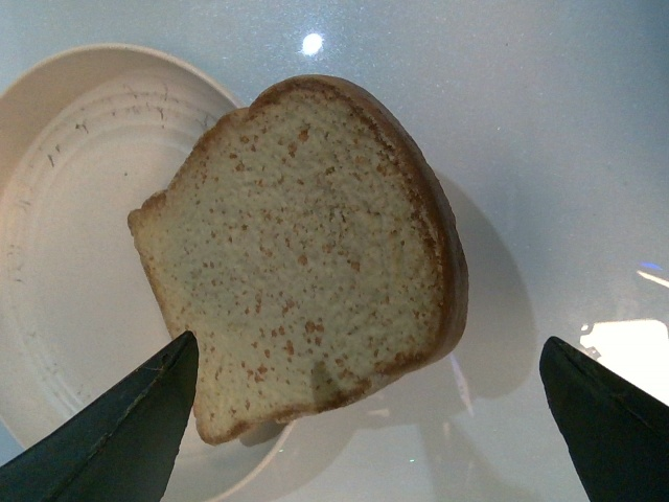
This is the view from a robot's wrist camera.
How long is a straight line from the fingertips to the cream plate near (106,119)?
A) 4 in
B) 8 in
B
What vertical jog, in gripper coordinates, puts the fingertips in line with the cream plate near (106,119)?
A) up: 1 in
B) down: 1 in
A
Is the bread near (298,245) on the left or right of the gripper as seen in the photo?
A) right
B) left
B
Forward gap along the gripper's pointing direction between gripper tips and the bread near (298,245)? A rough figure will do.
2 in
